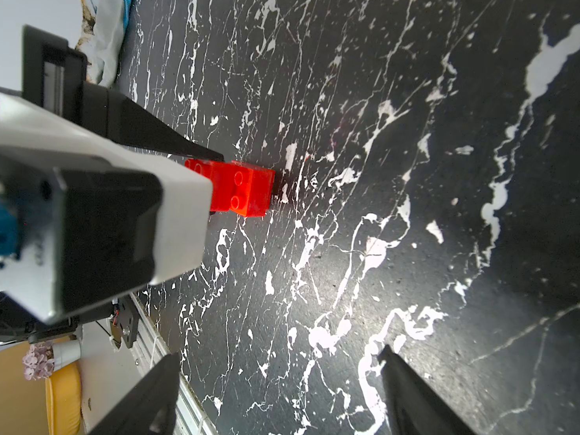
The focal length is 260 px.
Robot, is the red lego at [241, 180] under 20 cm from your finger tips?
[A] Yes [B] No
[A]
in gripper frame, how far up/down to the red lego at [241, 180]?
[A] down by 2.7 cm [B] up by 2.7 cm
[B]
